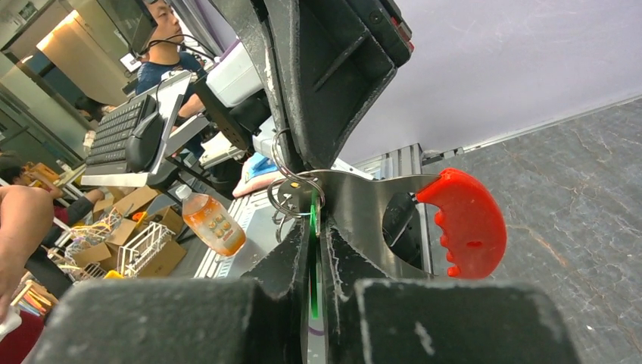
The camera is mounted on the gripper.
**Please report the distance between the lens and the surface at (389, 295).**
about 3.3 centimeters

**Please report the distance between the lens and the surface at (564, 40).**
about 57.6 centimeters

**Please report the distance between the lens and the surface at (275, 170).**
about 98.1 centimeters

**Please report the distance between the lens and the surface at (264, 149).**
about 50.0 centimeters

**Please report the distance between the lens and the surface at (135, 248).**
about 244.5 centimeters

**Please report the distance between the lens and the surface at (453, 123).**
about 71.7 centimeters

